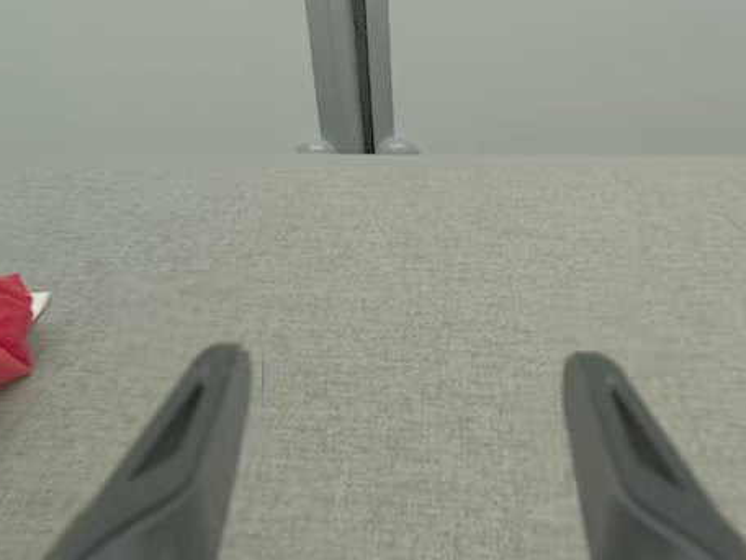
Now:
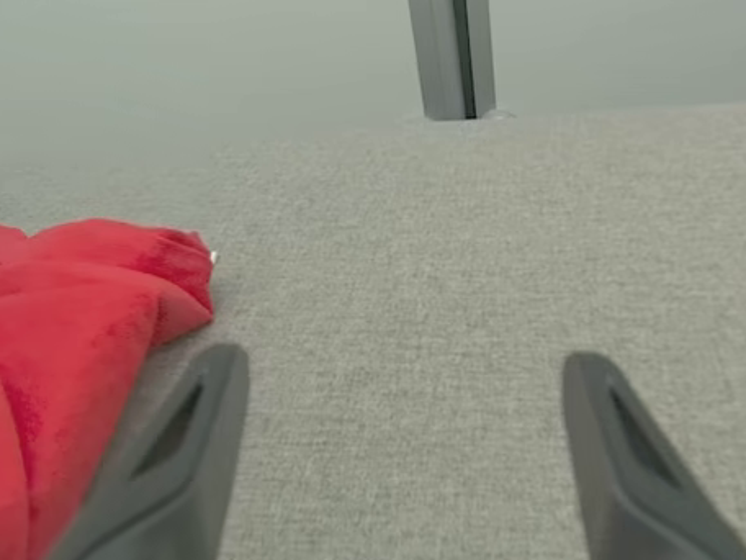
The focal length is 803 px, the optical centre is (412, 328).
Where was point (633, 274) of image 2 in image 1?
[486, 341]
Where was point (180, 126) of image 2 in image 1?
[65, 135]
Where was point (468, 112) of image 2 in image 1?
[366, 143]
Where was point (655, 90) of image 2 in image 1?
[552, 131]
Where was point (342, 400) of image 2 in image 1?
hidden
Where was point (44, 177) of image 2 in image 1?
out of view
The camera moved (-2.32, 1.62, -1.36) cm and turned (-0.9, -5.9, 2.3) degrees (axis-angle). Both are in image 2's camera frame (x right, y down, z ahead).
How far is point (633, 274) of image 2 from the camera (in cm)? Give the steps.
In image 1: (486, 341)
Lens distortion: small
With the camera's turn undone = (486, 341) rotated by (0.9, 5.9, -2.3) degrees = (571, 324)
Shift in x = 571 - 633 = -62 px
Pixels from centre = 571 - 412 = 159 px
Depth = (focal length * move right - pixels from centre * move ahead) / shift = (803 * (-2.32) - 159 * (-1.36)) / (-62) = (-1862.96 - (-216.24)) / (-62) = -1646.72 / (-62) = 26.6 cm
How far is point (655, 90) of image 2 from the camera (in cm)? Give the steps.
In image 1: (552, 131)
Lens distortion: small
With the camera's turn undone = (552, 131) rotated by (0.9, 5.9, -2.3) degrees = (631, 105)
Shift in x = 631 - 655 = -24 px
Pixels from centre = 631 - 412 = 219 px
Depth = (focal length * move right - pixels from centre * move ahead) / shift = (803 * (-2.32) - 219 * (-1.36)) / (-24) = (-1862.96 - (-297.84)) / (-24) = -1565.12 / (-24) = 65.2 cm
